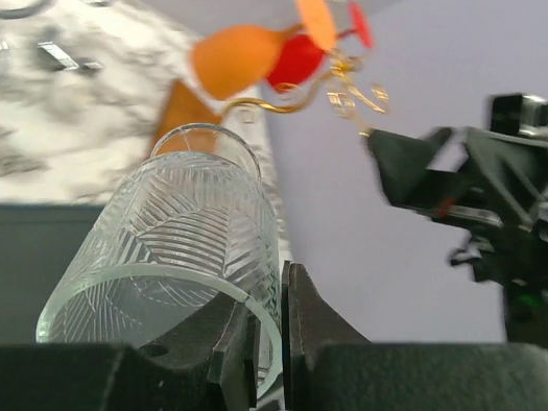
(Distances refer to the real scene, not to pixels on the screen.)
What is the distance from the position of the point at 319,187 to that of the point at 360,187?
0.102m

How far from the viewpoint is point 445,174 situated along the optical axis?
0.376 meters

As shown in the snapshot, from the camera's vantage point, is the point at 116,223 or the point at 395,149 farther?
the point at 395,149

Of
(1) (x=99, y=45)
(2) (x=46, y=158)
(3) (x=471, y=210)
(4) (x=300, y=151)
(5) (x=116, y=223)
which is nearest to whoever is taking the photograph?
(5) (x=116, y=223)

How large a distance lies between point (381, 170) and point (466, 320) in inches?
22.68

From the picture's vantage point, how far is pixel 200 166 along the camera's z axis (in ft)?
0.492

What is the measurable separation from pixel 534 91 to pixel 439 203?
1.829 feet

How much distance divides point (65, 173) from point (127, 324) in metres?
0.470

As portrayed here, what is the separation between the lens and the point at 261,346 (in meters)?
0.114

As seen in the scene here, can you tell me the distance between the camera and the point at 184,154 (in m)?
0.156

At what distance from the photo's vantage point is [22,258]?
426 mm

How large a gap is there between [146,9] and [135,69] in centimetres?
14.3

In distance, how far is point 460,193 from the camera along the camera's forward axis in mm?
356

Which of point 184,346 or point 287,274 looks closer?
point 184,346

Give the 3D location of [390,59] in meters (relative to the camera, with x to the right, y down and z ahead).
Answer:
(0.258, -0.320, 0.898)

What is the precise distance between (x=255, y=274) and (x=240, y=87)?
45.1 centimetres

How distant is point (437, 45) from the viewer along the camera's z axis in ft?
2.770

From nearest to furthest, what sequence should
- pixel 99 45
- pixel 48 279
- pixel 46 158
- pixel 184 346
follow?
1. pixel 184 346
2. pixel 48 279
3. pixel 46 158
4. pixel 99 45

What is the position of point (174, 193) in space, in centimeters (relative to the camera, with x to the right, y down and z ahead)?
(-3.2, -0.4, 13.2)

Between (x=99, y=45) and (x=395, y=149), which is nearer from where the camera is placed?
(x=395, y=149)

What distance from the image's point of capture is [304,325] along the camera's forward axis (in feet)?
0.279

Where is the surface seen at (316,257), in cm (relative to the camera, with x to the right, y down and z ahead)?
(10.3, 12.3, 96.9)

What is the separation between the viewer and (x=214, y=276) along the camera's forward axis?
10.7 cm
